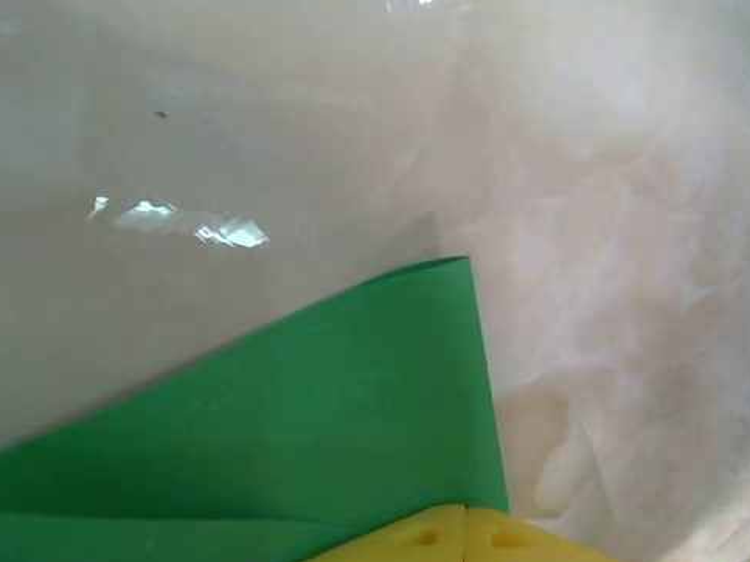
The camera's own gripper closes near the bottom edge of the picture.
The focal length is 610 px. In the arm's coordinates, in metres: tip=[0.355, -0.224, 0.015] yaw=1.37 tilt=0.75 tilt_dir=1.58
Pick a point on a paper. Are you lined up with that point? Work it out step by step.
Paper: at (283, 450)
Going straight down, the gripper lands at: (458, 534)
Offset right in the picture: about -0.027 m
Offset up in the picture: about 0.025 m
Picture right, in the arm's axes = (cos(yaw), sin(yaw)) = (cos(1.37), sin(1.37)) = (0.199, 0.980)
Picture up, in the arm's axes = (-sin(yaw), cos(yaw)) = (-0.980, 0.199)
Move = offset right * picture right + offset up * picture up = -0.027 * (0.199, 0.980) + 0.025 * (-0.980, 0.199) = (-0.030, -0.021) m
Goal = tip + move = (0.355, -0.224) + (-0.030, -0.021) = (0.325, -0.245) m
Distance to move = sqrt((-0.030)^2 + (-0.021)^2) = 0.037 m
Lined up (within 0.02 m)? 0.037 >= 0.02, so no
